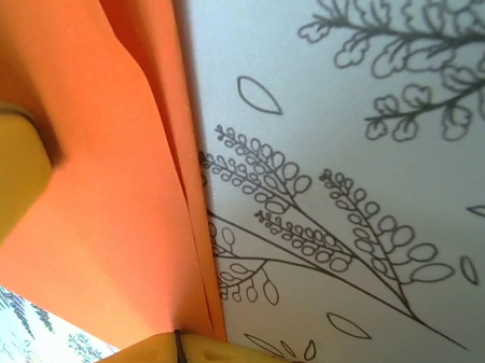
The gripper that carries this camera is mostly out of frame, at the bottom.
Query: From the fingertips, how would one move along the gripper's axes to arrive at the orange sheet at (x=54, y=24)? Reply in plain English.
Result: 0.021 m left, 0.068 m up and 0.003 m forward from the fingertips.
Query: in the cam frame, jaws up or down toward the paper at (x=356, y=56)
Tell me briefly.
Result: Should be up.
Query: Side offset from my fingertips to the paper at (x=356, y=56)? Tell me briefly.
Result: Probably 0.018 m right.
